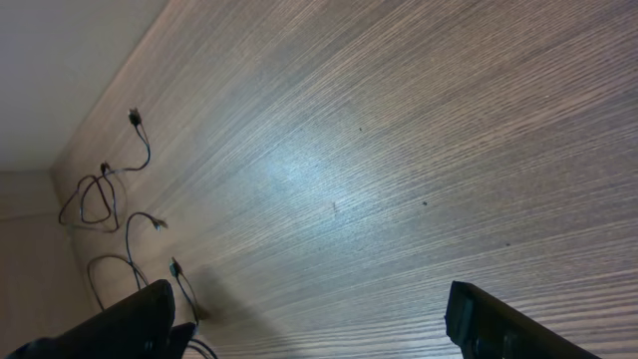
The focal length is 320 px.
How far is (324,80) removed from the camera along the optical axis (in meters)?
0.347

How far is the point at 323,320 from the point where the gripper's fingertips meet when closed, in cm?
32.1

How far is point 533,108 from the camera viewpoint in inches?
9.84

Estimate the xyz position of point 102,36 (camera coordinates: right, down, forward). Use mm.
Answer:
(-323, -215, 484)

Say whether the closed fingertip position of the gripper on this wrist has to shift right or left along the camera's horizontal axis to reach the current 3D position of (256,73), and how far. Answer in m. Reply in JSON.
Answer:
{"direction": "left", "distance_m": 0.073}

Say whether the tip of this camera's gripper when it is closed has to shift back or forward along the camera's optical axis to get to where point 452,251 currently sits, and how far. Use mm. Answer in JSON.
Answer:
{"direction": "forward", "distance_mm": 201}

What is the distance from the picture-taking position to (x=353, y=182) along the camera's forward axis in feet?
1.124

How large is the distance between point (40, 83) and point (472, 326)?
0.688m

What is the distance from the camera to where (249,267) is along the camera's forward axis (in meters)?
0.444

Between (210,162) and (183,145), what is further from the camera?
(183,145)

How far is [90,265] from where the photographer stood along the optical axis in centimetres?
72.7

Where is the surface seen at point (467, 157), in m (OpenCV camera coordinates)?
(0.131, -0.019, 0.280)

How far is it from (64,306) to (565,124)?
0.952 metres

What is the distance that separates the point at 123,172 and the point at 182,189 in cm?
18.0

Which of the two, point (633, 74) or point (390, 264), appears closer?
point (633, 74)

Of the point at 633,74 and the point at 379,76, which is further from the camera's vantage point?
the point at 379,76

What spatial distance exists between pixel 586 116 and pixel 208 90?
0.413 metres

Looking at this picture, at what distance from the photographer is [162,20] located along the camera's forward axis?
0.484 metres

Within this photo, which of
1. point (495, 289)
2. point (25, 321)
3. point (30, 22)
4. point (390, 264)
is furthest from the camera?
point (25, 321)

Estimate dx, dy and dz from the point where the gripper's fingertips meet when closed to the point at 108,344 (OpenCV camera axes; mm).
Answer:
(-42, -1, -30)

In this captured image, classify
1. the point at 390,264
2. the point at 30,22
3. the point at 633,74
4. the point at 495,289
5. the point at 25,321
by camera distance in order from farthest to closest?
the point at 25,321
the point at 30,22
the point at 390,264
the point at 495,289
the point at 633,74

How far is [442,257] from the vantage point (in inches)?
11.88

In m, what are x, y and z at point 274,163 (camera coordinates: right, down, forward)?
(-0.051, -0.019, 0.398)

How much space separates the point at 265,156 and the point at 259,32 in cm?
14.9

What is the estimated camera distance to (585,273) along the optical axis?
0.245 meters

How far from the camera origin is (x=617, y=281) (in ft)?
0.772

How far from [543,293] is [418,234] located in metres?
0.108
